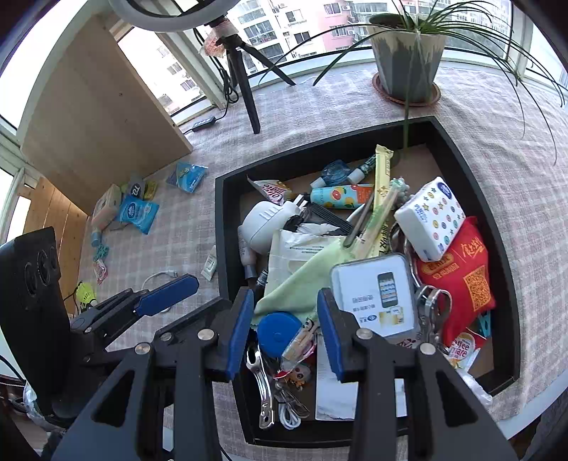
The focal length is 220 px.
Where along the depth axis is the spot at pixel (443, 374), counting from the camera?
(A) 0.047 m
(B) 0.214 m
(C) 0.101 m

(A) 0.047 m

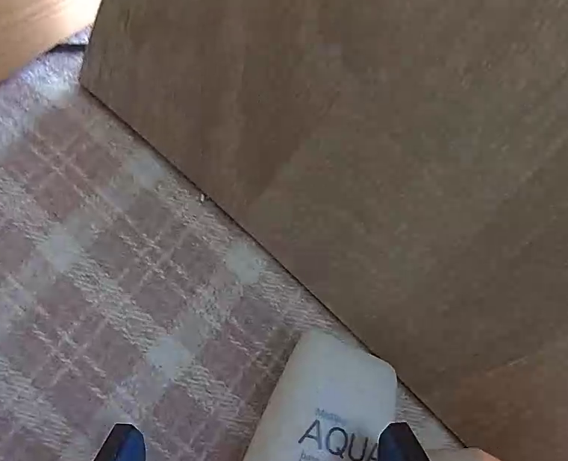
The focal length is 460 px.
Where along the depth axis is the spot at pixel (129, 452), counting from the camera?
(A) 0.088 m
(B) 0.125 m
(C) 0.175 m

(A) 0.088 m

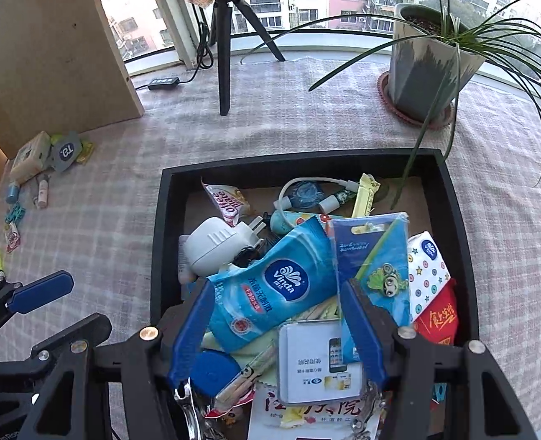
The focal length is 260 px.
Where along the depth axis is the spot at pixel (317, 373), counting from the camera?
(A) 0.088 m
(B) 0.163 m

(B) 0.163 m

